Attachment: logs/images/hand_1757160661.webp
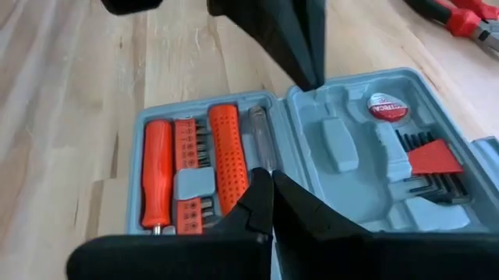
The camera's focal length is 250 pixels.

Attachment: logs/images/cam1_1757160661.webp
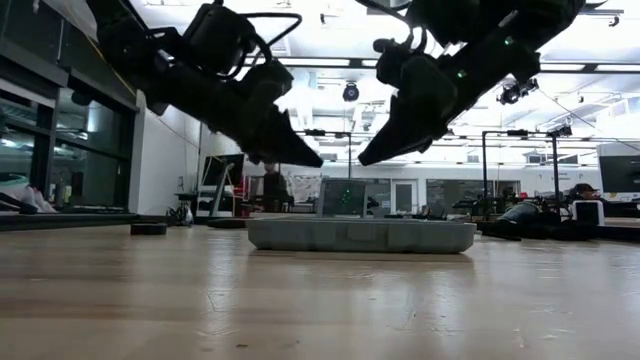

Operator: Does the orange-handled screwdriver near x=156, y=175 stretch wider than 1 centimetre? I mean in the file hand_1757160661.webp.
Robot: yes
